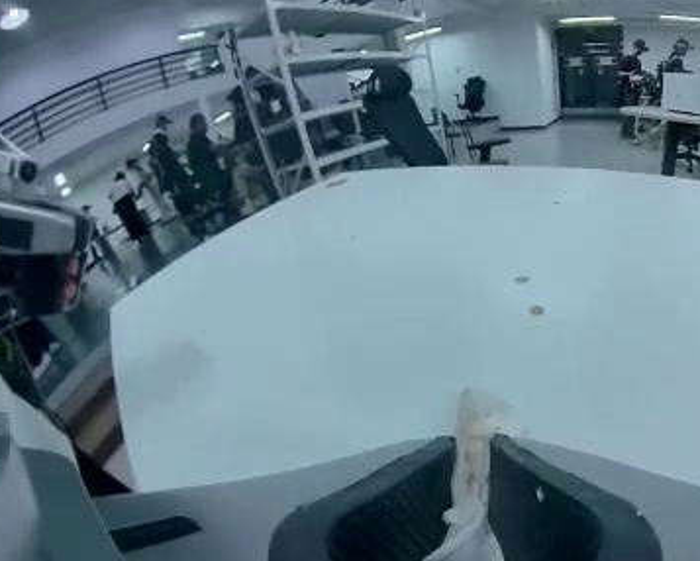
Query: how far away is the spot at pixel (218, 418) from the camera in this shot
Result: Roughly 19.6 cm.
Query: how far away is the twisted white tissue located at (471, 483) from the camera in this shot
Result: Roughly 8.9 cm.
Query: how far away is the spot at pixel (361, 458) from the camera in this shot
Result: Roughly 13.2 cm.
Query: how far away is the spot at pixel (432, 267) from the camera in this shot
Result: Roughly 24.9 cm.
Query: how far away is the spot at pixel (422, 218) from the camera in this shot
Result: Roughly 35.0 cm.
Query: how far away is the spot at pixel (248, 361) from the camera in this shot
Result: Roughly 23.5 cm.
